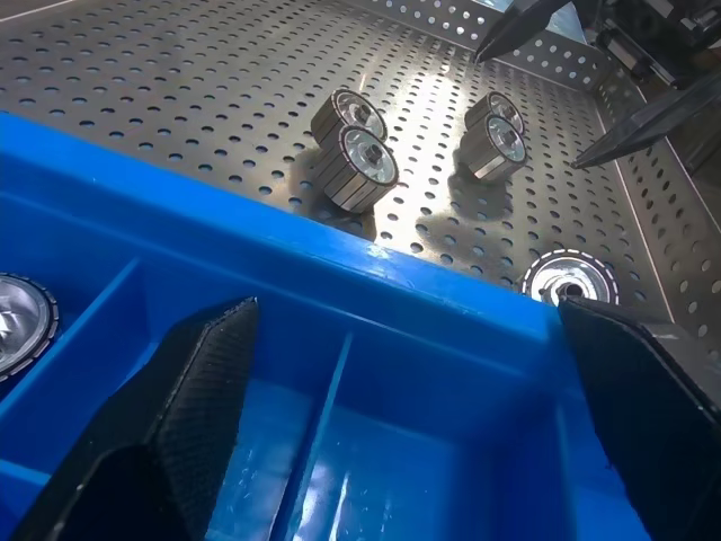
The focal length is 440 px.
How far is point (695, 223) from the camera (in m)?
0.252
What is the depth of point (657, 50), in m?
0.202
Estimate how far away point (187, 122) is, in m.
0.230
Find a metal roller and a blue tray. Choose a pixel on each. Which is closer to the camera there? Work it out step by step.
Metal roller: pixel (356, 169), depth: about 20.4 cm
Blue tray: pixel (368, 448), depth: about 12.9 cm
Comparison: 12.9 < 20.4
Closer: blue tray
